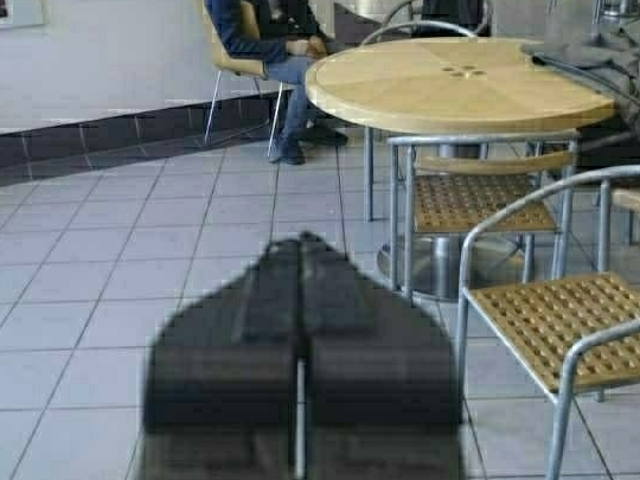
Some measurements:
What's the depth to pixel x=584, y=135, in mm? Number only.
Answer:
2019
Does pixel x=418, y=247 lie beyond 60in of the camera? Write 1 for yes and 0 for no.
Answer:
1
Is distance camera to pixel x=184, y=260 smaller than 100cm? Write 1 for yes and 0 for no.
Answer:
0
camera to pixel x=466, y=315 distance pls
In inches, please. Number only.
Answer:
65.9
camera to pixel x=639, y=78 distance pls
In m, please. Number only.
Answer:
1.998
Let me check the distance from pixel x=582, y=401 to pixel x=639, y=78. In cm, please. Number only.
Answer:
85.5
